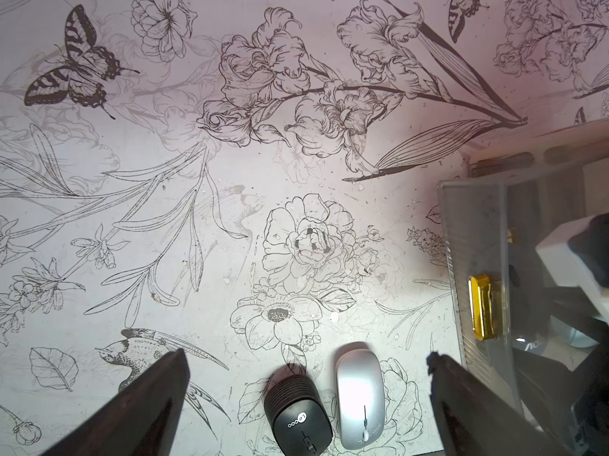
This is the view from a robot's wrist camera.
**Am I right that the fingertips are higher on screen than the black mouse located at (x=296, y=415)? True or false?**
true

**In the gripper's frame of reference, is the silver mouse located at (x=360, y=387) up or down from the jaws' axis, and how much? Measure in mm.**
193 mm down

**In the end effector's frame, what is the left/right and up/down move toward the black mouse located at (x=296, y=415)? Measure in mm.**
12 mm to the left, 193 mm down

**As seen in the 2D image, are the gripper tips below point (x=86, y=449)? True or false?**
false

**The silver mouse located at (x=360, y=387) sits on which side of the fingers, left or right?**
right

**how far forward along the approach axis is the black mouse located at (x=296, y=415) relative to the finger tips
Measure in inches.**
approximately 3.5 in

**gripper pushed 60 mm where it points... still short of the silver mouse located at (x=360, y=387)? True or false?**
true

